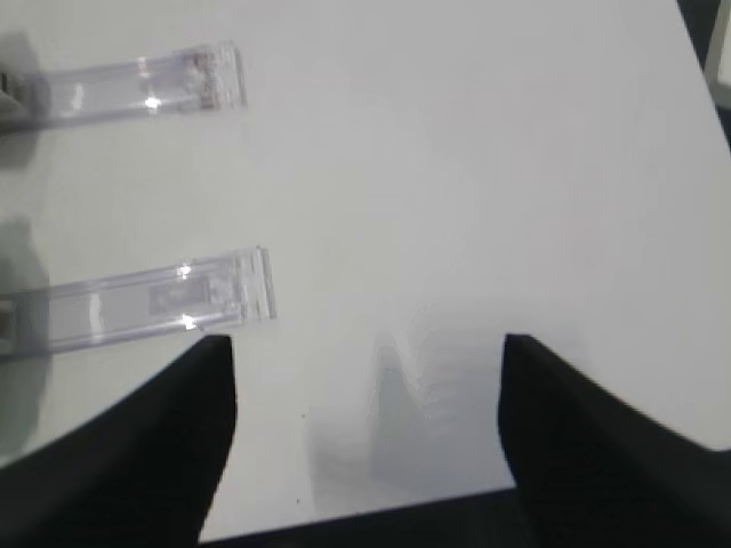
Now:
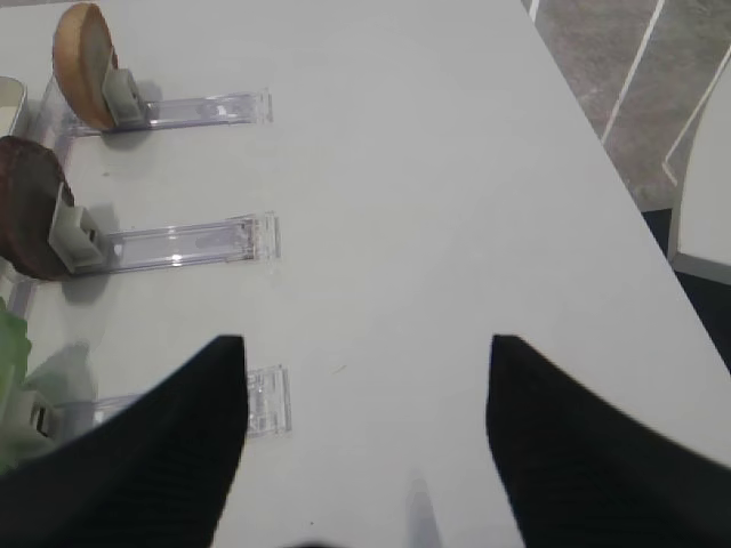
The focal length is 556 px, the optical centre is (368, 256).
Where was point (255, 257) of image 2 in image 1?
[215, 105]
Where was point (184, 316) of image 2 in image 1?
[137, 185]
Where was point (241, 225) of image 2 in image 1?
[193, 60]
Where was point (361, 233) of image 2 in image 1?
[346, 70]
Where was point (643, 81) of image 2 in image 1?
out of view
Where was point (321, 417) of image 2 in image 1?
[308, 301]
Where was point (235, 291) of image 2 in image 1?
[196, 152]
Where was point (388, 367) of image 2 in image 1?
[383, 242]
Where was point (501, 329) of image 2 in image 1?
[514, 193]
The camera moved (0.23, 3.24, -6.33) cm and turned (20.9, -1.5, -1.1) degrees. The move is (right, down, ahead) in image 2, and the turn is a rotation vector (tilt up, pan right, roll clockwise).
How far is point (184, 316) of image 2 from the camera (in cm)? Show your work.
In image 1: (137, 185)
Lens distortion: small
Without the rotation = (137, 185) rotated by (-20.9, 1.5, 1.1) degrees = (149, 386)
Disparity in y = 386 − 316 = 70 px
Pixels from centre = 386 − 256 = 130 px
Depth = (focal length × move down − pixels from centre × move ahead) / disparity = (556 × 3.24 − 130 × (-6.33)) / 70 = (1801.44 − (-822.9)) / 70 = 2624.34 / 70 = 37.5 cm
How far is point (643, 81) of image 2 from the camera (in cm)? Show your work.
In image 1: out of view, so can't triangulate
Estimated depth ≈ 161.2 cm
